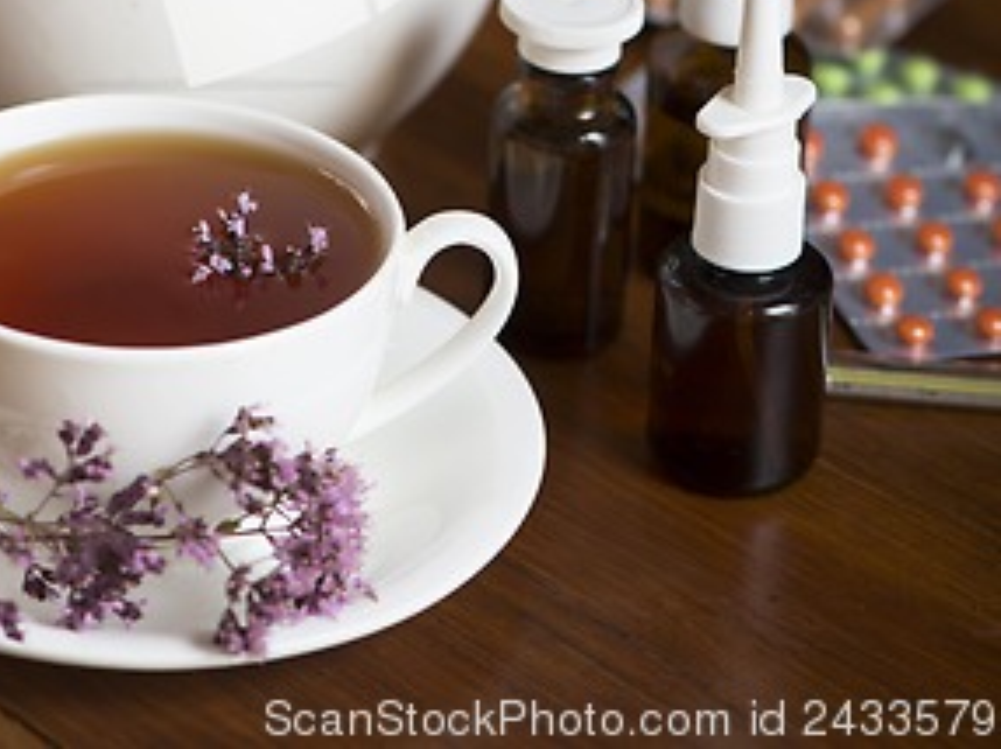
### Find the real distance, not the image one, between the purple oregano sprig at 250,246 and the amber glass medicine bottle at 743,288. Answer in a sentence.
A string stretched from the purple oregano sprig at 250,246 to the amber glass medicine bottle at 743,288 would measure 0.090 meters.

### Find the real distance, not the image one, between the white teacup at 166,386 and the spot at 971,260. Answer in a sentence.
A string stretched from the white teacup at 166,386 to the spot at 971,260 would measure 0.212 meters.

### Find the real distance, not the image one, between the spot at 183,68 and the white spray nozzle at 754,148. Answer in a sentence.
A string stretched from the spot at 183,68 to the white spray nozzle at 754,148 would measure 0.119 meters.

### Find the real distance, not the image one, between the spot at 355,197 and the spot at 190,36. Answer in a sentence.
A string stretched from the spot at 355,197 to the spot at 190,36 would measure 0.061 meters.

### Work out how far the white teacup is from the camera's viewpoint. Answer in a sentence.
The distance from the camera to the white teacup is 0.695 meters.

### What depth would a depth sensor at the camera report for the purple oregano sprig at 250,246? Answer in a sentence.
The purple oregano sprig at 250,246 is at a depth of 0.733 meters.

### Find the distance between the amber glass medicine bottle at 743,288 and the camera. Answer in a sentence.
The amber glass medicine bottle at 743,288 lies at roughly 0.752 meters from the camera.

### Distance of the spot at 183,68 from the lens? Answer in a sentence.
In this image, the depth of the spot at 183,68 is roughly 0.797 meters.

